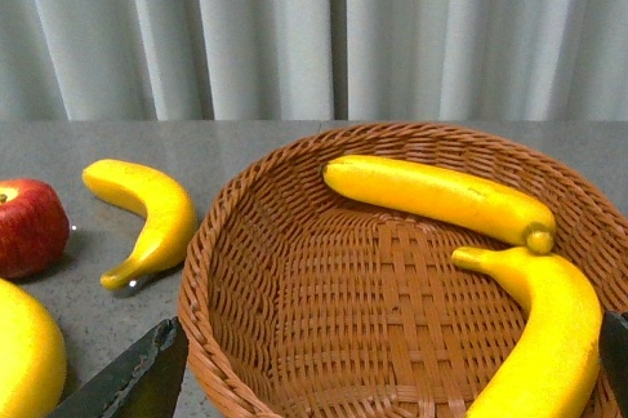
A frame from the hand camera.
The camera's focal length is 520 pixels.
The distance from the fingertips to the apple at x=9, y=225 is 33.7 cm.
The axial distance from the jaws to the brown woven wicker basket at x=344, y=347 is 14.1 cm.
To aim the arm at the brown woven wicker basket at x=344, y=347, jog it 0.3 cm to the left and 14.6 cm down.
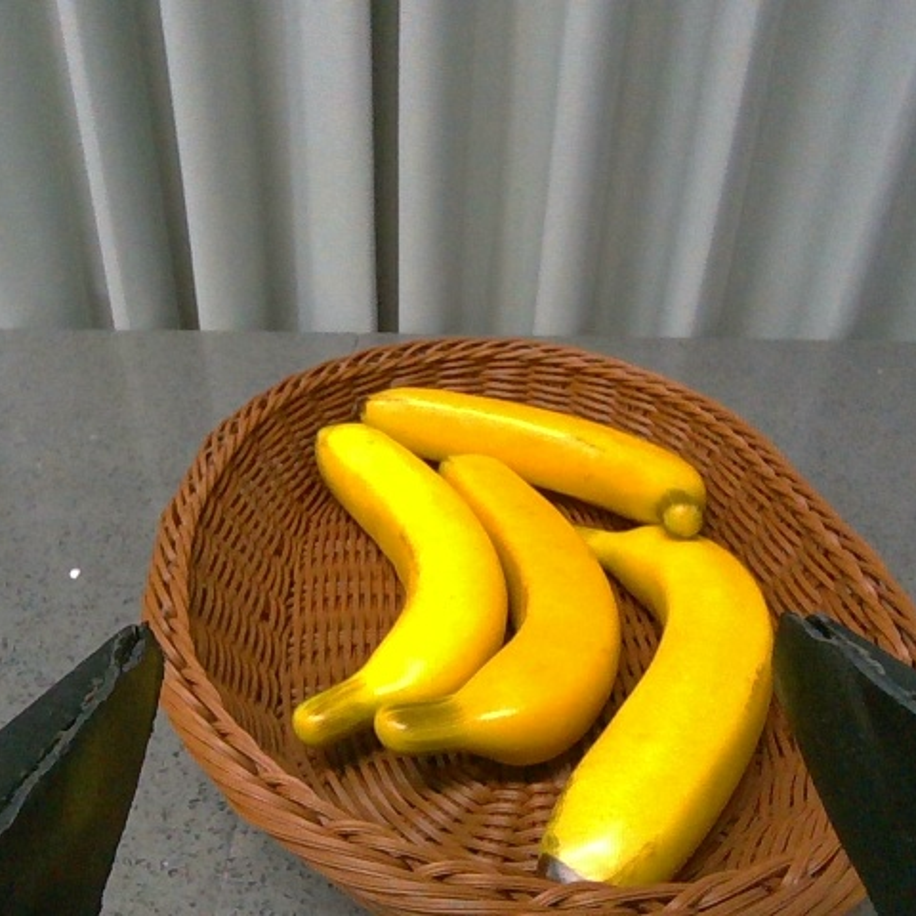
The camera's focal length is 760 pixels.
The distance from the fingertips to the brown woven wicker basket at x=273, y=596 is 23.2 cm.
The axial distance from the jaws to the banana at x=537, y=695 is 9.8 cm.
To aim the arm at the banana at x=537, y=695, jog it 4.1 cm to the right and 11.6 cm down.
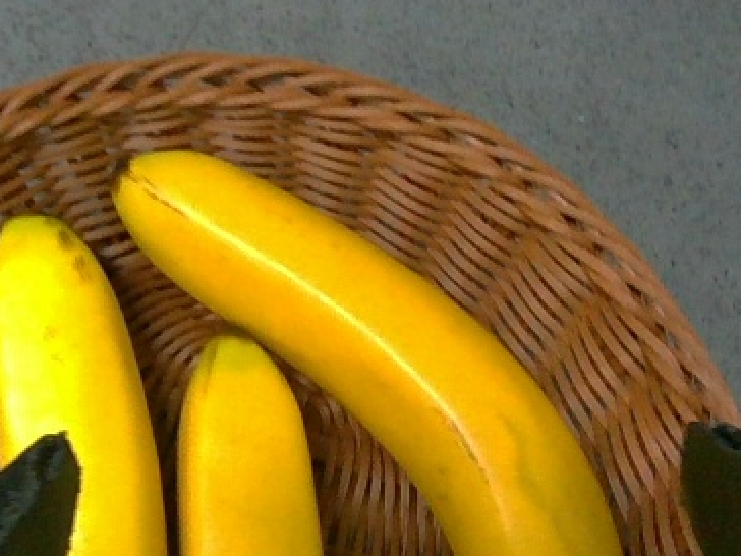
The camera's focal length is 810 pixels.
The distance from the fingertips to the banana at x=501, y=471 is 10.8 cm.
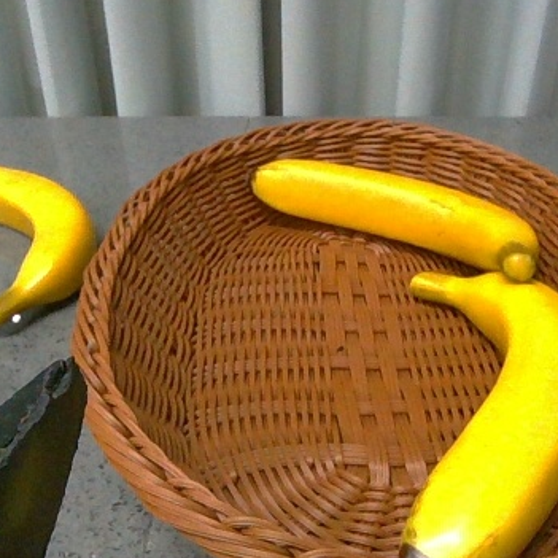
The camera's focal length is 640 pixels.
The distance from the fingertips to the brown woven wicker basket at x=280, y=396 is 20.3 cm.
